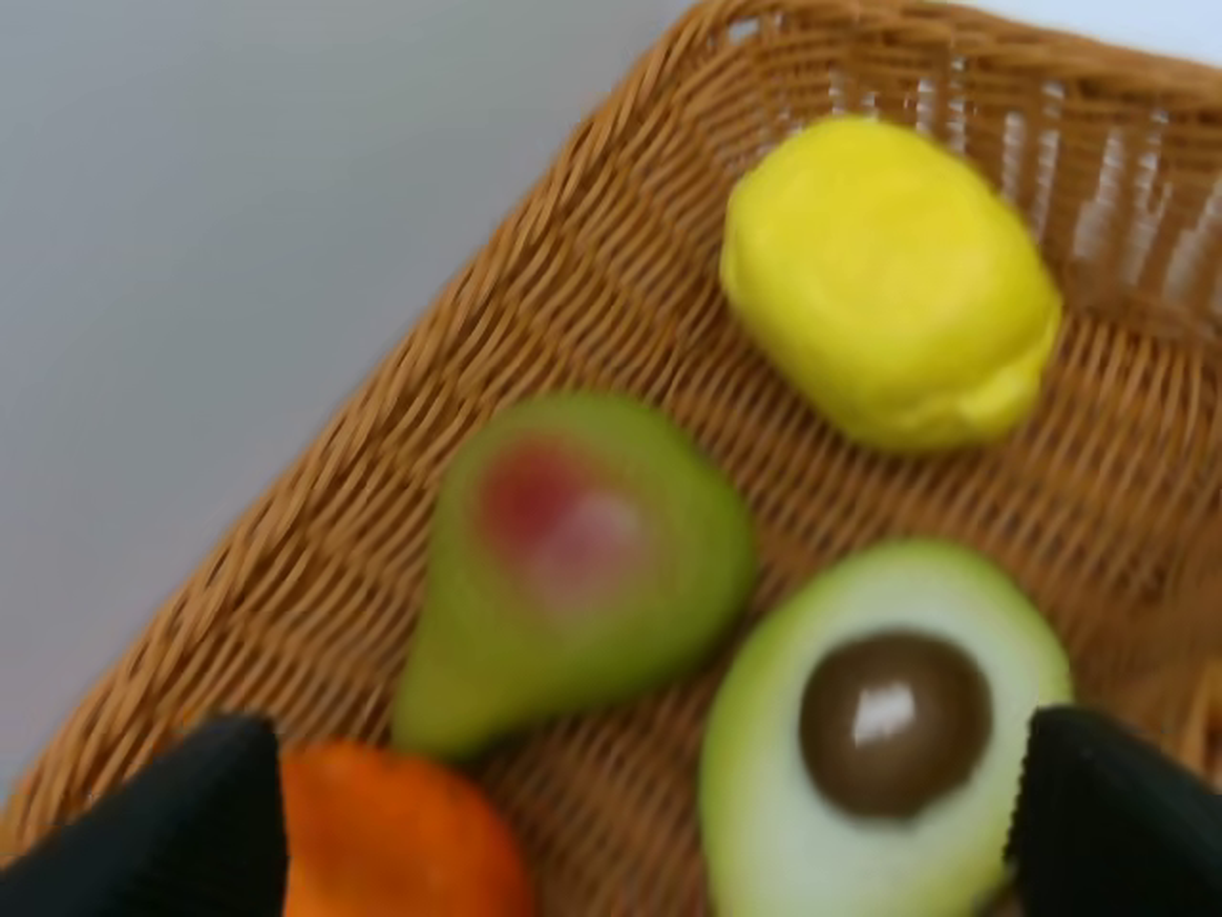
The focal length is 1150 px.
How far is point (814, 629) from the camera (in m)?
0.214
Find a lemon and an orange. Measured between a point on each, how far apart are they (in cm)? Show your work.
Lemon: at (888, 285), depth ≈ 22.3 cm
Orange: at (392, 841), depth ≈ 21.1 cm
Offset in the image plane ≈ 13.8 cm
Depth offset = 22.3 - 21.1 = 1.2 cm
Total distance = sqrt(offset in the image plane^2 + depth offset^2) = sqrt(13.8^2 + 1.2^2) = 13.9 cm
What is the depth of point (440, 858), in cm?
21.2
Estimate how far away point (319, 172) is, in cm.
22.8
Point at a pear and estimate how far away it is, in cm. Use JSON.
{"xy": [575, 562], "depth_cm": 20.9}
